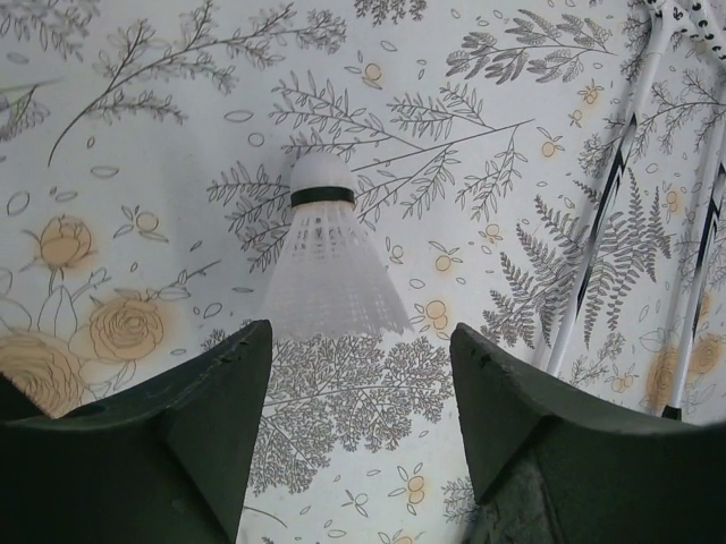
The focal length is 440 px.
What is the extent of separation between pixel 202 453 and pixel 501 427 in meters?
0.062

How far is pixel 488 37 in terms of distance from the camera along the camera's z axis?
0.717ft

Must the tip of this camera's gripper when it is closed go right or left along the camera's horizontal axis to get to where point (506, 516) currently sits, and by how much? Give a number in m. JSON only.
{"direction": "right", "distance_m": 0.031}

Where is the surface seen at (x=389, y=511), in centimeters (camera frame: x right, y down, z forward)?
(1.3, 12.5, 23.4)

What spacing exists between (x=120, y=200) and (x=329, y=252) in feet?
0.274

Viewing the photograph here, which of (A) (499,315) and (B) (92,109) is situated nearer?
(B) (92,109)

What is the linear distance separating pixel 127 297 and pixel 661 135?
309 mm

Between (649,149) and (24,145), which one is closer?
(24,145)

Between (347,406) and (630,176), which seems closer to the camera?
(347,406)

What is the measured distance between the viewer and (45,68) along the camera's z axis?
0.513 ft

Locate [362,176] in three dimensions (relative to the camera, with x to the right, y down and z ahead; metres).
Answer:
(-0.001, -0.046, 0.204)

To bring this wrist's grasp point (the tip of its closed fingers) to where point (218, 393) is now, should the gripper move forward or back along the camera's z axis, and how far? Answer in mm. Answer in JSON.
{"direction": "back", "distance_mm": 52}

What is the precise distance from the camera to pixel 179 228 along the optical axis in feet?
0.587

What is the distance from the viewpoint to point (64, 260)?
0.544 ft

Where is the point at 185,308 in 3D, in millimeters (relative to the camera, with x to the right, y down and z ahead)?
(-75, 14, 184)

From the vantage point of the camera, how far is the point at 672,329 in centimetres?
29.8

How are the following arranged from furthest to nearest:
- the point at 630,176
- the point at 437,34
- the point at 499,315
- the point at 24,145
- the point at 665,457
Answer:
1. the point at 630,176
2. the point at 499,315
3. the point at 437,34
4. the point at 24,145
5. the point at 665,457

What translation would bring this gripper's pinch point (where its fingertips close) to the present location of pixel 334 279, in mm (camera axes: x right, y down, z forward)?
(-11, -18, 37)

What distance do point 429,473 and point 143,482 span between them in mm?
203

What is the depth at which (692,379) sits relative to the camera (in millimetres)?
313

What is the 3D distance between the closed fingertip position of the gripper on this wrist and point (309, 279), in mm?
46

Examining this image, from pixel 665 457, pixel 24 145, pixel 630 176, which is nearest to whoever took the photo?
pixel 665 457

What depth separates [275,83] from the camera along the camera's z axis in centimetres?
18.5

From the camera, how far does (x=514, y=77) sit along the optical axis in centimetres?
22.7

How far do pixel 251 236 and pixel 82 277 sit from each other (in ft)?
0.217

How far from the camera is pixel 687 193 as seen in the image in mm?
286

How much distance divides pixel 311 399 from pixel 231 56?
15.4cm
